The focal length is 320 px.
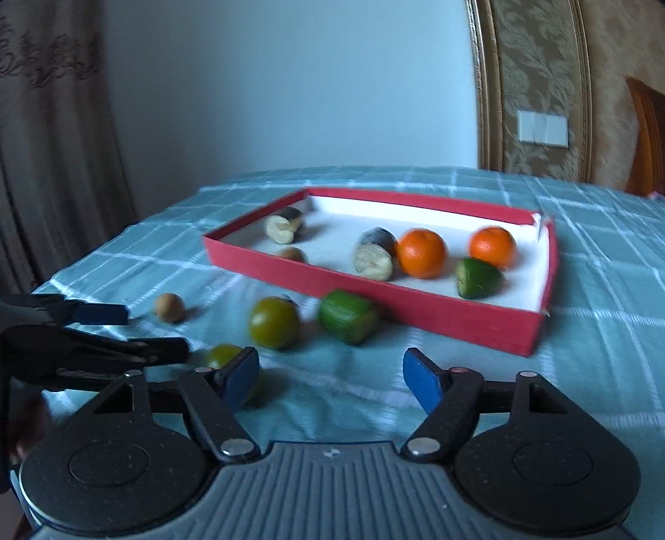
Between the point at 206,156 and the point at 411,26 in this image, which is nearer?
the point at 411,26

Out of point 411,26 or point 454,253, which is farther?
point 411,26

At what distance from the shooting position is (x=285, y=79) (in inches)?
32.47

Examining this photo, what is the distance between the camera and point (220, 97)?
867 mm

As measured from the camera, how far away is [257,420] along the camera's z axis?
0.158 metres

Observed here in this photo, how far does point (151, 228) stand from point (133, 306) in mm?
274

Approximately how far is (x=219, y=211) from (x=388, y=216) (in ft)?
0.955

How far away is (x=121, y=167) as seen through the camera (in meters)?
0.972

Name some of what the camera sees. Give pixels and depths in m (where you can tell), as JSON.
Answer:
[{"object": "brown round fruit", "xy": [169, 307], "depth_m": 0.240}, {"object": "red tray", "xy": [316, 278], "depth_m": 0.238}, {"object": "curtain", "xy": [45, 163]}, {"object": "tomatoes", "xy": [273, 321], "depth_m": 0.198}]

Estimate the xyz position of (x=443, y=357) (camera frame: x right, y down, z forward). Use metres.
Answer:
(0.070, 0.055, 0.186)

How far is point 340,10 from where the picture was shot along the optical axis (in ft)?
2.286

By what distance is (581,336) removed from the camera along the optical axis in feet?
0.571

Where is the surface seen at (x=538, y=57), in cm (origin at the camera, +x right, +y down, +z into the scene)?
(58.5, -61.0, 60.5)

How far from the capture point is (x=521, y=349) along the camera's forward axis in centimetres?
17.0

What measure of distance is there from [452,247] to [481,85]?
2.168ft

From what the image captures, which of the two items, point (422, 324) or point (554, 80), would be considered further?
point (554, 80)

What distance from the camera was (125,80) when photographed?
83.2 cm

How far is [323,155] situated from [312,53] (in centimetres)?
32.5
